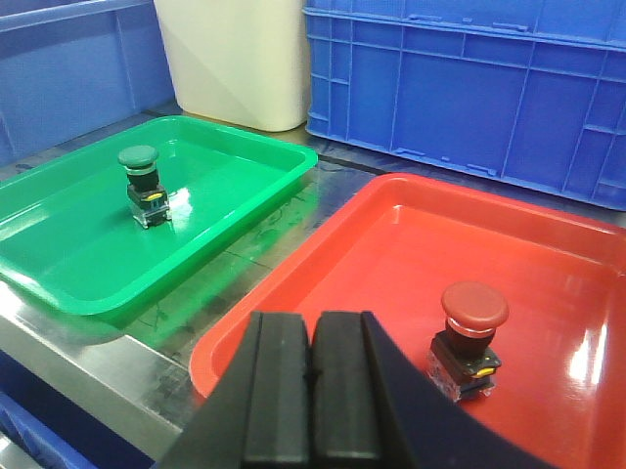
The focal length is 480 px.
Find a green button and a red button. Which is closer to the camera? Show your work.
Green button: pixel (140, 155), depth ≈ 45.9 cm
Red button: pixel (479, 308), depth ≈ 28.6 cm
Depths: 28.6 < 45.9
Answer: red button
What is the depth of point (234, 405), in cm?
8.5
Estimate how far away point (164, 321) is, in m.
0.385
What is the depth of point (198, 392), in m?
0.309
